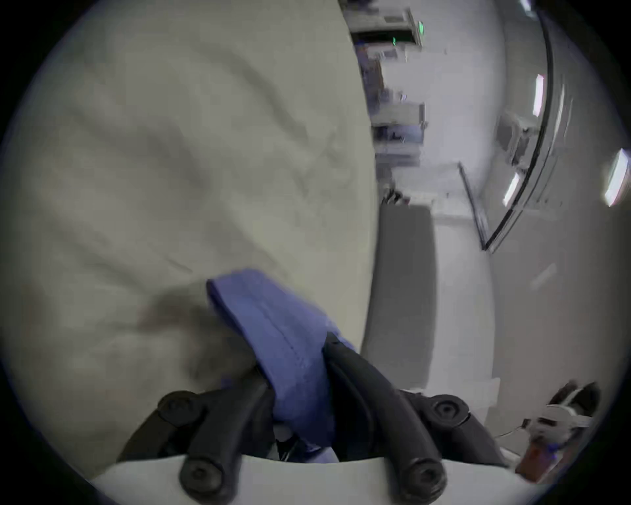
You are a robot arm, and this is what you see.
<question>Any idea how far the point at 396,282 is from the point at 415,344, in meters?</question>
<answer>About 0.467 meters.</answer>
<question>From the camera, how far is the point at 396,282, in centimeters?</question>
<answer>About 128.3 centimeters.</answer>
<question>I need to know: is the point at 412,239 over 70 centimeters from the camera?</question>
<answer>Yes.</answer>
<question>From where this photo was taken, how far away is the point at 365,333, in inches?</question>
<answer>About 45.5 inches.</answer>
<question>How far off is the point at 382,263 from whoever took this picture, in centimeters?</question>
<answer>About 140.0 centimeters.</answer>
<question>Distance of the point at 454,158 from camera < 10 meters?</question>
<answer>Yes.</answer>
